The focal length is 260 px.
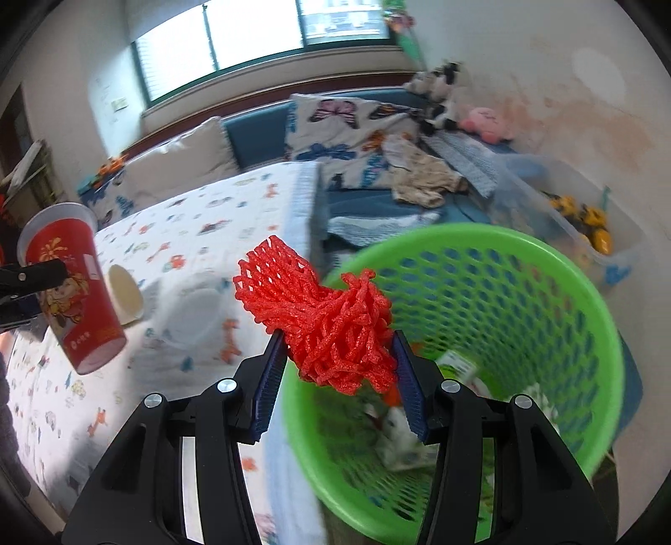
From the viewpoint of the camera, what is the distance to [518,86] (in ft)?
1.904

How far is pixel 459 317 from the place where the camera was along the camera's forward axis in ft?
0.986

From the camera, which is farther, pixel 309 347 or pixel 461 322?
pixel 461 322

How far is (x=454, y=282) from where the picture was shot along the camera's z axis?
0.263m

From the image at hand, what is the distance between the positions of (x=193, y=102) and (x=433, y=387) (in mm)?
2123

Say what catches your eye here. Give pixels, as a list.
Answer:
- green mesh basket (587, 302)
- bunched red foam net (327, 327)
- clear plastic lid (197, 310)
- clear toy bin (587, 218)

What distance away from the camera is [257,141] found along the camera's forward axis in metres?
1.073

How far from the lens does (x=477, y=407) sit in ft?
0.205

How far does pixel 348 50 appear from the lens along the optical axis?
4.335 ft

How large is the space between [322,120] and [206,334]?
1.017 m

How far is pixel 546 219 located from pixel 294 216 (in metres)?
0.519

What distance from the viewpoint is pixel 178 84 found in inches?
53.59

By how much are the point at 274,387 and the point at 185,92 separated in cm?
213.9

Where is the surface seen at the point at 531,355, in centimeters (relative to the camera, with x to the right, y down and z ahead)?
(22.4, 9.8, 22.5)

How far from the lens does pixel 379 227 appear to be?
79.9 centimetres

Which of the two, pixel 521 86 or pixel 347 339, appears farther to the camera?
pixel 521 86

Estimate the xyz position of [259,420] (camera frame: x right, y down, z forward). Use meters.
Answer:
(-0.024, 0.047, 0.068)

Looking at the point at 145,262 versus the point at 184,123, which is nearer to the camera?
the point at 145,262
